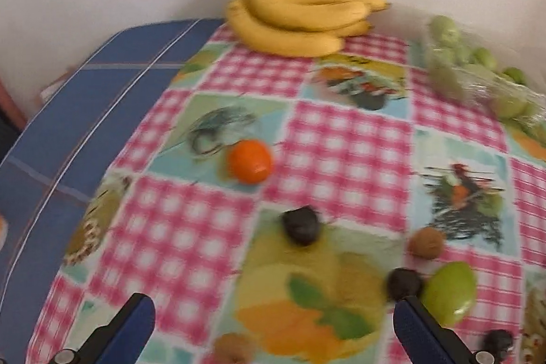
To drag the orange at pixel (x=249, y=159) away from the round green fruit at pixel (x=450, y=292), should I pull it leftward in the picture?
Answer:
Yes
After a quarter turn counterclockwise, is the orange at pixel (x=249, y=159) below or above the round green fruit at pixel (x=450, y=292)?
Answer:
Below
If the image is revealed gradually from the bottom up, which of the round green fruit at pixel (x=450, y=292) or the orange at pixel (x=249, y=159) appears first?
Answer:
The round green fruit
